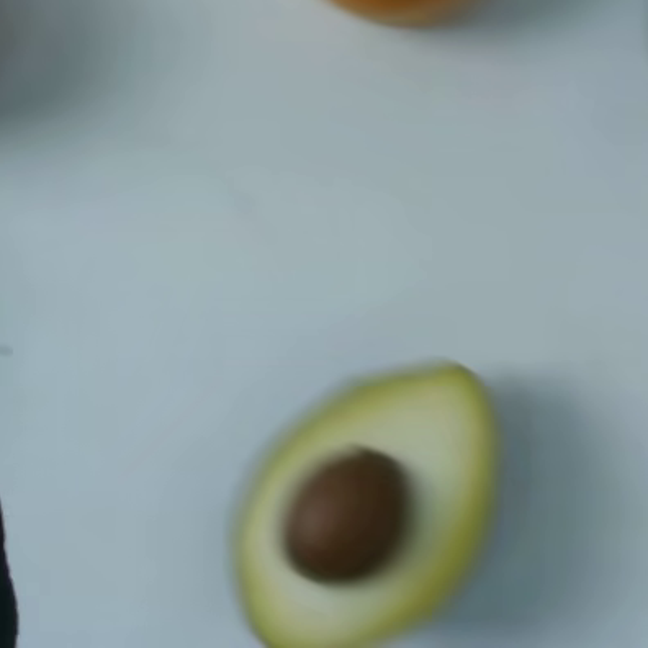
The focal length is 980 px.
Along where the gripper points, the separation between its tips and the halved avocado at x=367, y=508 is 11.5 cm.
